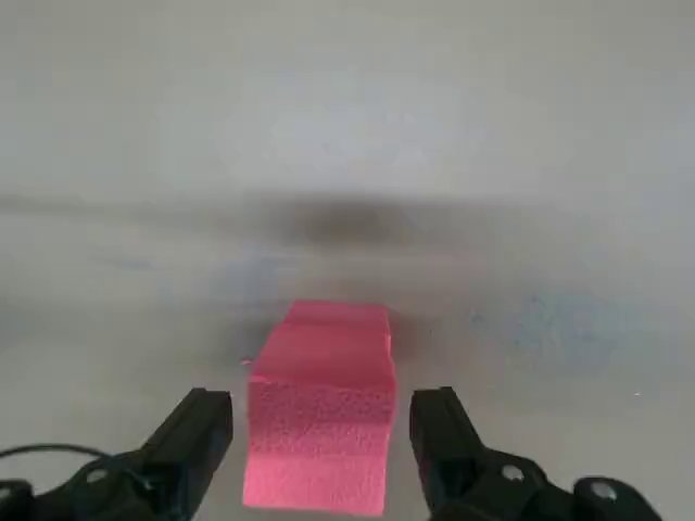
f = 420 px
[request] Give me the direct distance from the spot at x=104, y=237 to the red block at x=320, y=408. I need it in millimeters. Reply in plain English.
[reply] Just about 200 millimetres.
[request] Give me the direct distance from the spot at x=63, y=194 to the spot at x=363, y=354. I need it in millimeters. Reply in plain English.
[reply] Just about 223 millimetres.
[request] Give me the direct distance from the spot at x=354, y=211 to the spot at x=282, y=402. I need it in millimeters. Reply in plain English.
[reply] Just about 139 millimetres.
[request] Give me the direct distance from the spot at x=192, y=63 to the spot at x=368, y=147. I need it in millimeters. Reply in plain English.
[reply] Just about 119 millimetres.
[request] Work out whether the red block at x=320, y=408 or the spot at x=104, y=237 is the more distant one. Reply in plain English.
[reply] The spot at x=104, y=237, it's more distant.
